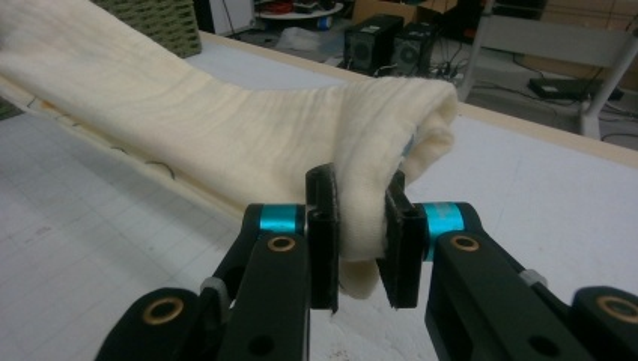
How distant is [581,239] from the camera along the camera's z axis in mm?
223

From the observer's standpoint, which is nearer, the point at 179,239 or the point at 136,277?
the point at 136,277

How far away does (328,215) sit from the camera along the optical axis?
0.078 meters

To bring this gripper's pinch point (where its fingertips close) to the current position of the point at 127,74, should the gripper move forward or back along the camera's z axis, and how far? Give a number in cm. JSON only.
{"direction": "forward", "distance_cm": 7.7}

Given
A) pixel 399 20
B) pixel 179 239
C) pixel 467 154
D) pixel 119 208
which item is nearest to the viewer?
pixel 179 239

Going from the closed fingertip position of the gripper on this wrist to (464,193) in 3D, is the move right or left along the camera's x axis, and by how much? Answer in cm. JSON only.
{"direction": "right", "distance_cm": 10.7}

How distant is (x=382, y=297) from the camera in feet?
0.622

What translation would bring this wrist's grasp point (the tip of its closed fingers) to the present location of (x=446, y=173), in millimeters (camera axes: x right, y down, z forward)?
(100, -14, 165)

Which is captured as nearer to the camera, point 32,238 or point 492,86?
point 32,238

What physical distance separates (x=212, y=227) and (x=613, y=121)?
82.98 inches

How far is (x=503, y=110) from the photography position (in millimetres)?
1712

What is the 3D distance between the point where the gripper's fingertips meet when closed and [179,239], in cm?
15.3

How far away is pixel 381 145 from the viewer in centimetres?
9.6

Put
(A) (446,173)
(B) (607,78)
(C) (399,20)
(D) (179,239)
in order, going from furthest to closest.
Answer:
(C) (399,20), (B) (607,78), (A) (446,173), (D) (179,239)

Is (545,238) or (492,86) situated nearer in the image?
(545,238)

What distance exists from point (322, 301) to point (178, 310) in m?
0.037

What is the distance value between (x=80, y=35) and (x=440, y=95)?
0.207 metres

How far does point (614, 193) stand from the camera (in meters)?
0.259

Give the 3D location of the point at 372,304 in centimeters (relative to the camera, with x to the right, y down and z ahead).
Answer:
(3.1, 7.1, 18.6)

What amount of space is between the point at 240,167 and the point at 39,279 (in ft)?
0.552

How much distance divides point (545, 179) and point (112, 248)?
1.100 feet

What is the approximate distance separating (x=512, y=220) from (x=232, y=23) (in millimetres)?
2459

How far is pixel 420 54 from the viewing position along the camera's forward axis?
1600 mm

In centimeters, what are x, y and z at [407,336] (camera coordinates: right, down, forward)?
(4.7, 8.3, 17.3)

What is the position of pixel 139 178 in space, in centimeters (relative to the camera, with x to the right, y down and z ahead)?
(-14.9, -0.2, 27.1)

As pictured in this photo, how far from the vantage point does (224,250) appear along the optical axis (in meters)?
0.215

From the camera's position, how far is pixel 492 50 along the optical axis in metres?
2.419
